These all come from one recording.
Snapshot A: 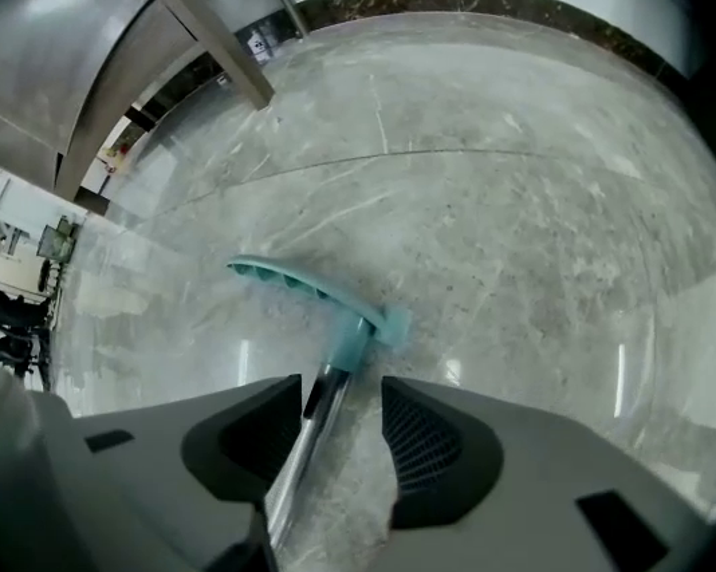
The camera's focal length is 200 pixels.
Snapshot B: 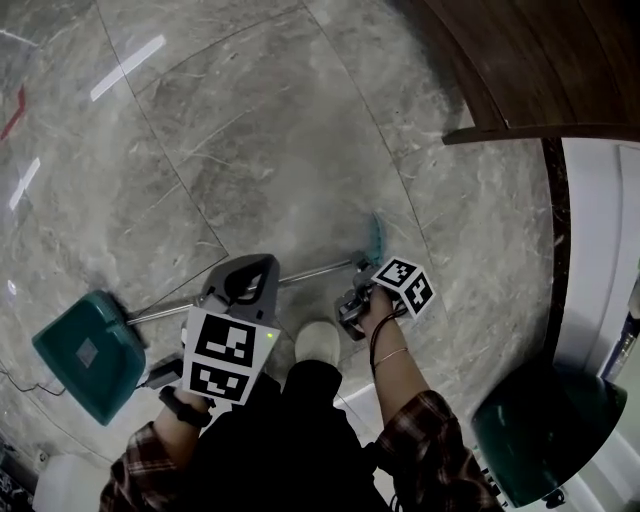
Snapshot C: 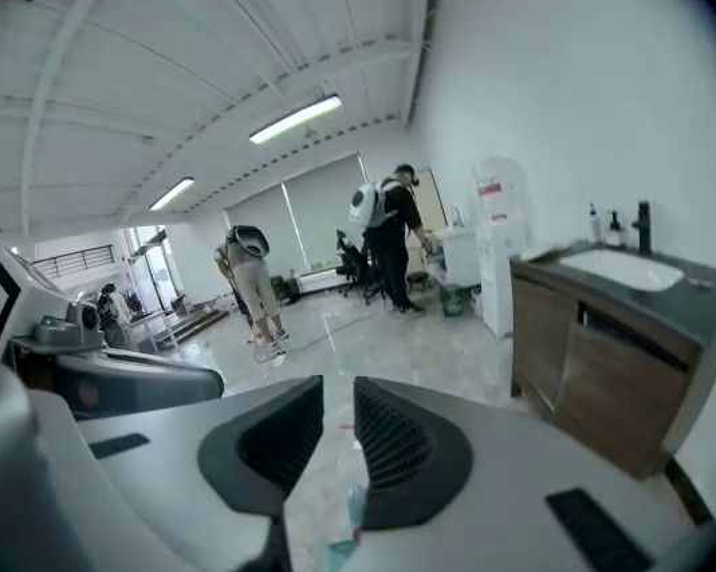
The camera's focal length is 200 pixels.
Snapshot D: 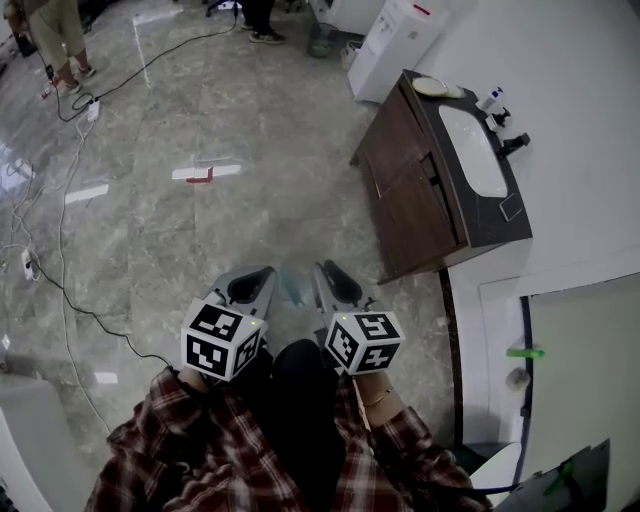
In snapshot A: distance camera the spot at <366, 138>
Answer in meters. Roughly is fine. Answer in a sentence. It's roughly 0.16 m from the lens.
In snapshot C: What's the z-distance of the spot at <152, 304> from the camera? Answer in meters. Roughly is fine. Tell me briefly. Roughly 3.60 m from the viewpoint.
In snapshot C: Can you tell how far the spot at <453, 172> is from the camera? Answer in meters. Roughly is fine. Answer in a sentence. The depth is 2.21 m.
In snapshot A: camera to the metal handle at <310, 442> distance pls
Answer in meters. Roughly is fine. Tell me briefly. Estimated at 0.10 m.
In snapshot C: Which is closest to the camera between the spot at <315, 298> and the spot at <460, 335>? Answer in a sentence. That would be the spot at <460, 335>.
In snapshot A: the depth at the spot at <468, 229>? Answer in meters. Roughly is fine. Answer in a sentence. It's about 0.13 m away.
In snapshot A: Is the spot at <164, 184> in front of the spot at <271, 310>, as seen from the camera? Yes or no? no
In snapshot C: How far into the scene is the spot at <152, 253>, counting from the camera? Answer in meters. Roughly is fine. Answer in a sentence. It's about 3.58 m away.
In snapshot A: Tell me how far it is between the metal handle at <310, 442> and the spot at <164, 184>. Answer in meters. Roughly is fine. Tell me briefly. About 0.43 m.
